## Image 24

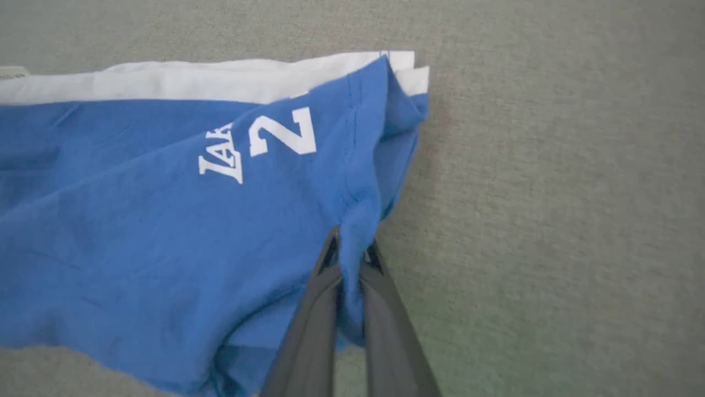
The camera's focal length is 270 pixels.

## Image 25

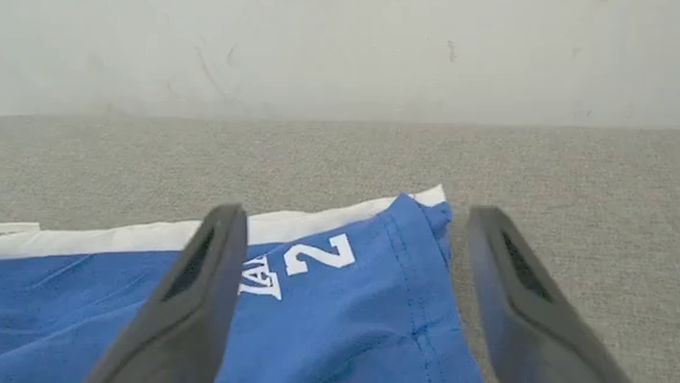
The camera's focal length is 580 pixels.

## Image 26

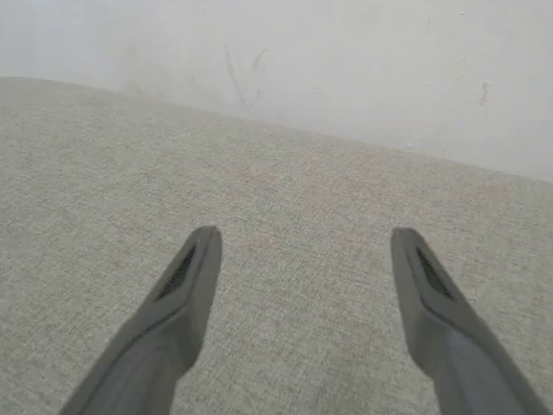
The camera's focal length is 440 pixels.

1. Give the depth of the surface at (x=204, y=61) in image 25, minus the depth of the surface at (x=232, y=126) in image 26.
28.4 cm
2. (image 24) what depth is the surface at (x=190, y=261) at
11.3 cm
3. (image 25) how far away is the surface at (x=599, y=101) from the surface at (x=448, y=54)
13.9 cm
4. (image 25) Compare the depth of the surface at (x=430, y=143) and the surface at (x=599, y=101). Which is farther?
the surface at (x=599, y=101)
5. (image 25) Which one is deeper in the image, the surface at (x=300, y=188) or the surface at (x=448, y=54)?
the surface at (x=448, y=54)
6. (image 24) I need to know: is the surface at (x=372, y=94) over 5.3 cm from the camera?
yes
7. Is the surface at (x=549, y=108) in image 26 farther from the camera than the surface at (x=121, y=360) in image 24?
yes
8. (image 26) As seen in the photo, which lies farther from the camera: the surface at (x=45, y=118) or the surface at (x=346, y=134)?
the surface at (x=346, y=134)
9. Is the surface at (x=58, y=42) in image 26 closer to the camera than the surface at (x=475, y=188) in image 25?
no
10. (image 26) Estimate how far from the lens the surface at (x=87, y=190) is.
24.5 cm
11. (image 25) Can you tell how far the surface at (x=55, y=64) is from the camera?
67.9 cm
